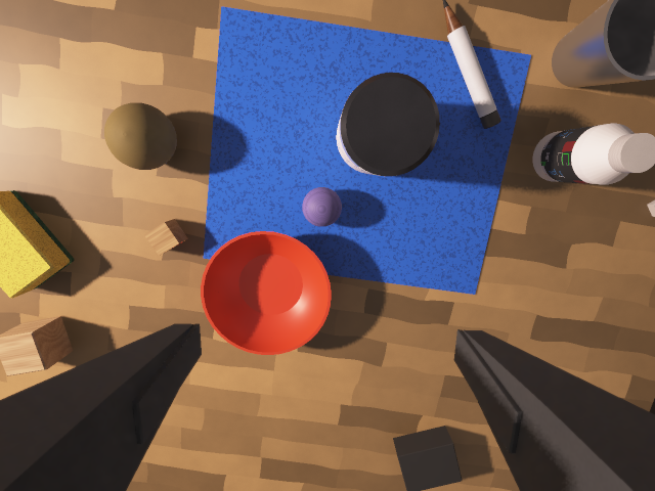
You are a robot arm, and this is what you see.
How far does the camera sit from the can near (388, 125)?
269 mm
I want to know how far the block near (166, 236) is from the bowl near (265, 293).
118 mm
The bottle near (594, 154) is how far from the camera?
304 mm
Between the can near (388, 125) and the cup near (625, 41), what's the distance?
259 mm
